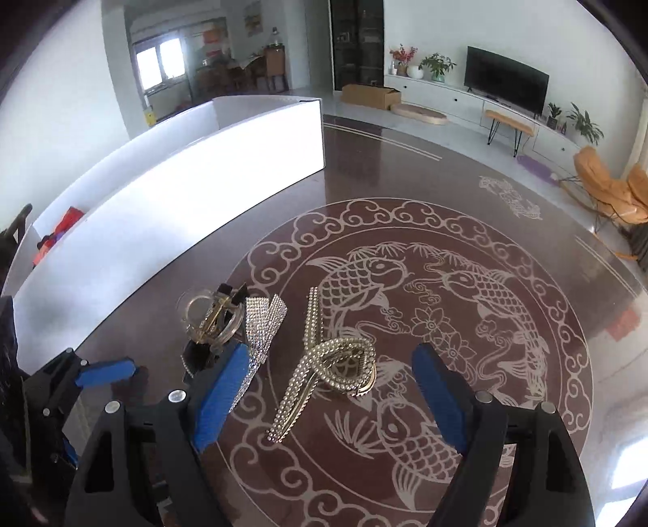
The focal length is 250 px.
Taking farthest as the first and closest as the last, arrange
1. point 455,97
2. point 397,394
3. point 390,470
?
point 455,97 > point 397,394 > point 390,470

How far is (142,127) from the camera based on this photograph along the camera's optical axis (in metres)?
2.094

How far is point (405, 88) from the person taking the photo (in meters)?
2.102

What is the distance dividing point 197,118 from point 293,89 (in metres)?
4.167

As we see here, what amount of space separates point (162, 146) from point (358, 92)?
2.708 metres

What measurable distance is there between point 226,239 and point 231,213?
0.116 ft

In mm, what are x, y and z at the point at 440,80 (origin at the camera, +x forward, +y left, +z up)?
(1845, -1201, 2115)

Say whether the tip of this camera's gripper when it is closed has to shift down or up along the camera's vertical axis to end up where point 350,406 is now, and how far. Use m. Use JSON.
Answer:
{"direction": "down", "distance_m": 0.042}

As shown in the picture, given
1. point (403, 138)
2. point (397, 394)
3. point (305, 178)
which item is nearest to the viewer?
point (397, 394)

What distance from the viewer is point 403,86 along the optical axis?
209.2 cm

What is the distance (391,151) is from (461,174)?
0.116 metres

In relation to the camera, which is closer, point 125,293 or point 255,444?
point 255,444

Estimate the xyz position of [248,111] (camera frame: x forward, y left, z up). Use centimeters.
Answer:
(31.6, 12.5, 26.4)

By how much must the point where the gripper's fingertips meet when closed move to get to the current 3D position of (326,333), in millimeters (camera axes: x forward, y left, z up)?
(41, 2, -2)

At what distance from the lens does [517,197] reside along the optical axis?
277mm

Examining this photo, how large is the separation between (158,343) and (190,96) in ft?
18.261

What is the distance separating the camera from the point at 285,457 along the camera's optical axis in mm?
120

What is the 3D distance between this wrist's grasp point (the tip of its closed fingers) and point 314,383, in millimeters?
29

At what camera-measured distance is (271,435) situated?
12.2 centimetres

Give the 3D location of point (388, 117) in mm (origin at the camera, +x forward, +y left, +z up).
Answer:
(2019, -587, 1563)

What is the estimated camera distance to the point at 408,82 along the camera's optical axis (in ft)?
6.625

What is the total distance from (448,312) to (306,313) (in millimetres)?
108

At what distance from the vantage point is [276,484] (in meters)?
0.108

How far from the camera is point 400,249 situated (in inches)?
8.49

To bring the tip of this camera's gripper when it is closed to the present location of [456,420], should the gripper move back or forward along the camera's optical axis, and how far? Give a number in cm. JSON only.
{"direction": "back", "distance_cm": 6.2}

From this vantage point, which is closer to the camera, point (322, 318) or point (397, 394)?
point (397, 394)

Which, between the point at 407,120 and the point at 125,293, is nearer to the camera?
the point at 125,293
